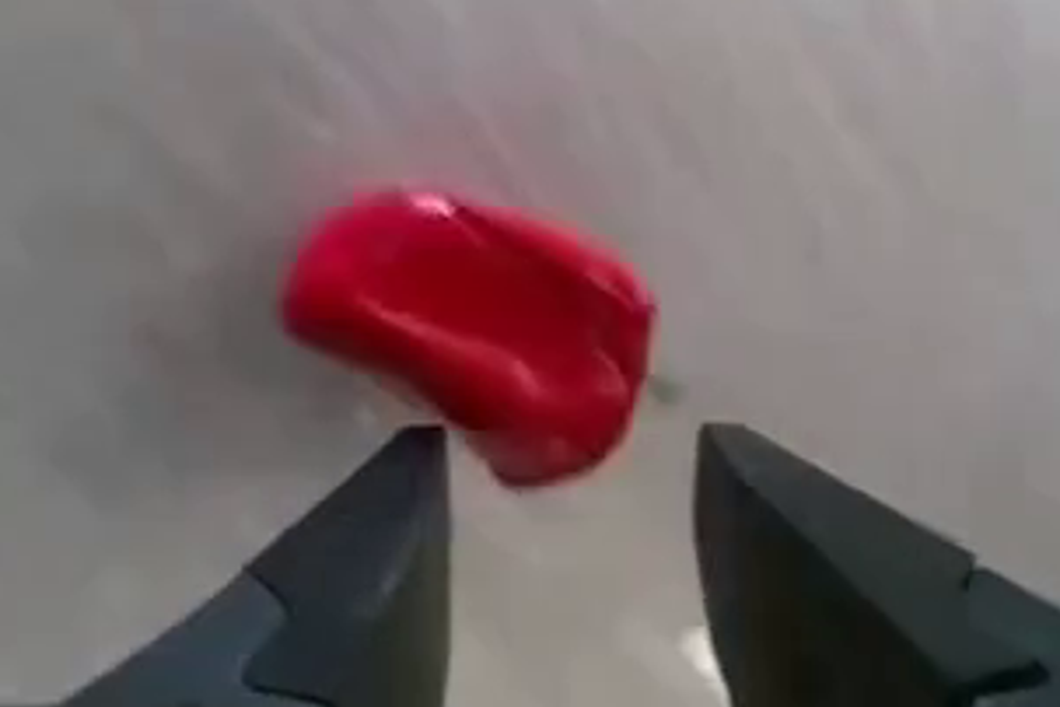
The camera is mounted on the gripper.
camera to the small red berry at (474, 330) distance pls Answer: It's roughly 11.0cm from the lens.
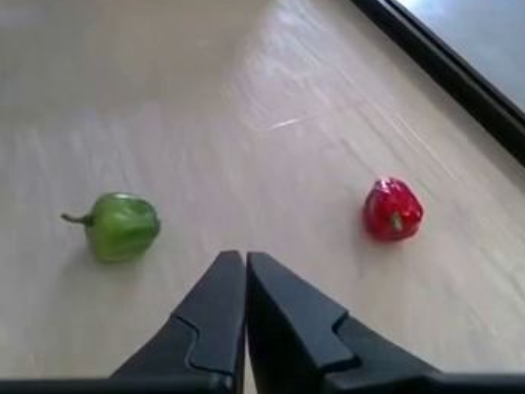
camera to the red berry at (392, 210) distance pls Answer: It's roughly 26.9cm from the lens.
